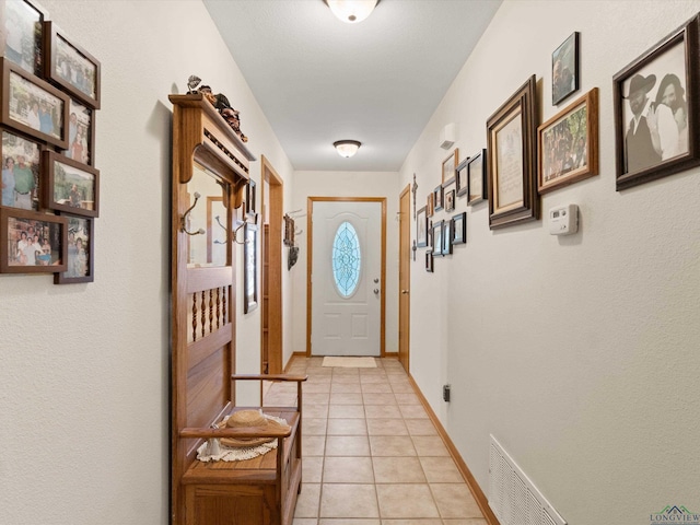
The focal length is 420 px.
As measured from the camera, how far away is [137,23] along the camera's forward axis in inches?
52.6

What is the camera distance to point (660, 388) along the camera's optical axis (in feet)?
3.22

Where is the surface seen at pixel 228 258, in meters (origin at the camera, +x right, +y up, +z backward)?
(-0.64, 0.02, -2.22)

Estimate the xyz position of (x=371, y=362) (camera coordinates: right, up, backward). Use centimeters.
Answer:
(27, -127, -538)

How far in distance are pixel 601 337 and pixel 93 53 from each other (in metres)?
1.58

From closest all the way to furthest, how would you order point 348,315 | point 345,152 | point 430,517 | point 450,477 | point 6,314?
point 6,314 → point 430,517 → point 450,477 → point 345,152 → point 348,315

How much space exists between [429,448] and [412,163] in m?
2.82

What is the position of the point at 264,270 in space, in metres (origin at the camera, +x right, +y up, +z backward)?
(-0.94, -0.09, -4.65)

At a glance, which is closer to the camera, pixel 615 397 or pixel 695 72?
pixel 695 72

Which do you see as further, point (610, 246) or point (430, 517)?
point (430, 517)

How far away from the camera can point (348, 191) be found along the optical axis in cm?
571

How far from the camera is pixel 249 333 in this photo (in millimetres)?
2992

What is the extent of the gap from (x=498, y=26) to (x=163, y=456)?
7.70 feet

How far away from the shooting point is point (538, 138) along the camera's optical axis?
62.6 inches

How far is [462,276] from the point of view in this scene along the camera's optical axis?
2619 millimetres

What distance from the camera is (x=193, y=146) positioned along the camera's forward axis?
155 centimetres

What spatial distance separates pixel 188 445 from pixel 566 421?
4.49 ft

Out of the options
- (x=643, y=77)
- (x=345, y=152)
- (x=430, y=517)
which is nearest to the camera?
(x=643, y=77)

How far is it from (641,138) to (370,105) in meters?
2.48

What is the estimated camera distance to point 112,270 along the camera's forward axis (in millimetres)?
1193

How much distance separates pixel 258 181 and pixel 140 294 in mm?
2066

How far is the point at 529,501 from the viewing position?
5.32 feet
